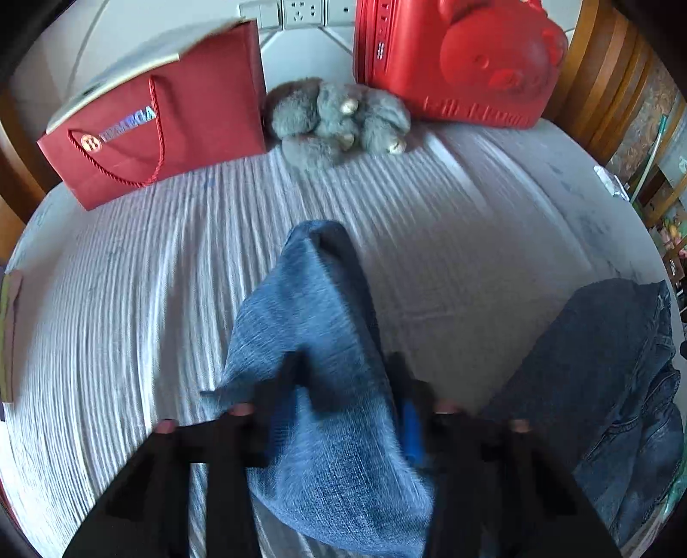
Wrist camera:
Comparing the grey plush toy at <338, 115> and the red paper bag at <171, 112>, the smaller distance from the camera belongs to the red paper bag.
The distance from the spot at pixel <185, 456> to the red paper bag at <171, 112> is 10 inches.
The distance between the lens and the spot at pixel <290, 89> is 8 inches.
